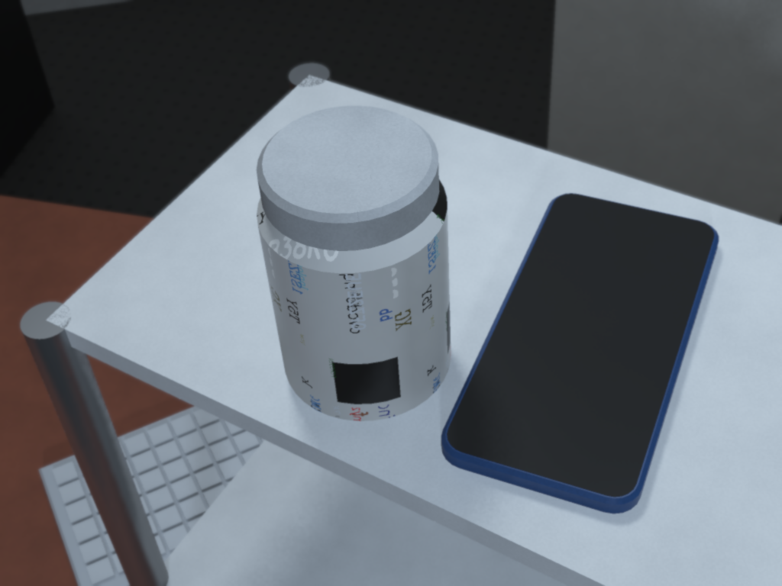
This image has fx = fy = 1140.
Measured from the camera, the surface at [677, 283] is forty-three centimetres away.
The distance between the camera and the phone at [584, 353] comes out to forty centimetres.
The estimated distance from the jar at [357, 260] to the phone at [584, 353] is eleven centimetres.
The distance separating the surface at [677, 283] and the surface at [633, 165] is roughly one hundred eighty-three centimetres.
